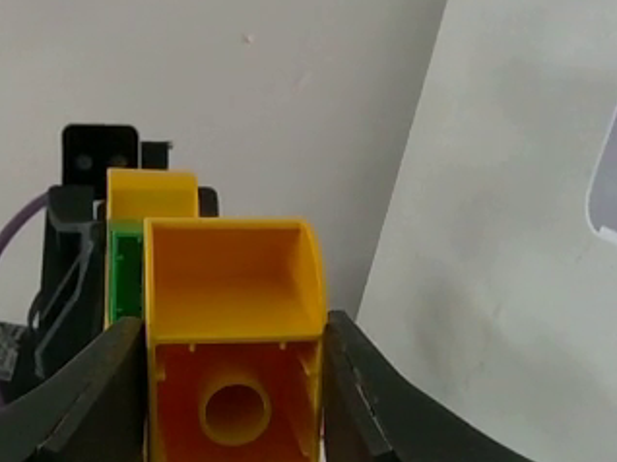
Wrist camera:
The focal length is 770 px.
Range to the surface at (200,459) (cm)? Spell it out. Fourteen centimetres.
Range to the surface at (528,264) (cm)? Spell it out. Forty-four centimetres.
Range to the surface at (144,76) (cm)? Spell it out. Seventy-three centimetres.
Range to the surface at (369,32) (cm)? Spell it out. Seventy-six centimetres.
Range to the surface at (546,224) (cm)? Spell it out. Forty-three centimetres.
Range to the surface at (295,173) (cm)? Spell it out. Seventy-eight centimetres.
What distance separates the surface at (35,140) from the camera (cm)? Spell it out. Seventy-two centimetres.
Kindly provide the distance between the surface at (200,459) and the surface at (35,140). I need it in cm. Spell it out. Sixty-four centimetres.
